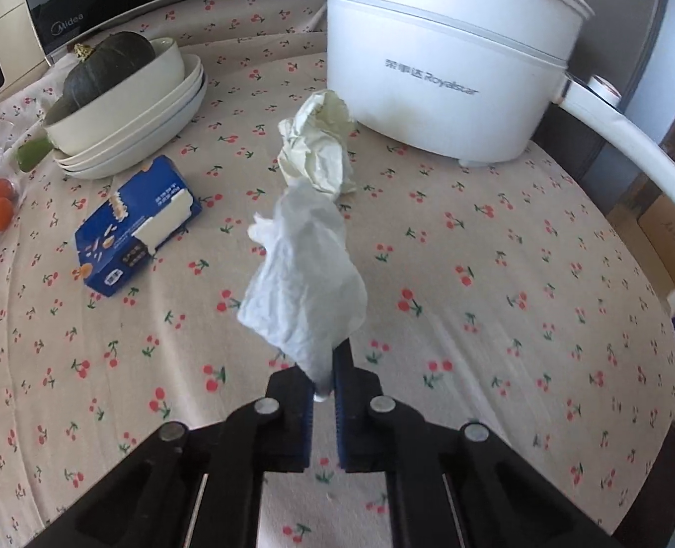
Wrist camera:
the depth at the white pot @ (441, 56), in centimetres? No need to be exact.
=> 15
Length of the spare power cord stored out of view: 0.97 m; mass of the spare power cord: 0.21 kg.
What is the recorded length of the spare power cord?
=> 0.97 m
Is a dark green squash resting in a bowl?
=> Yes, it is.
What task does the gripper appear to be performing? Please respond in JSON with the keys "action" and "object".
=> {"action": "picking up or holding", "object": "crumpled white tissue"}
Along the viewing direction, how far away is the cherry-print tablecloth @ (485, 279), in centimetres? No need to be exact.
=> 17
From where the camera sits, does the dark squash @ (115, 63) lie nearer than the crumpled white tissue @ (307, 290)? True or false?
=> False.
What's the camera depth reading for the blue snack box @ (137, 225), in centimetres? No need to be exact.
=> 15
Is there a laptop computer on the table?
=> No, there is not.
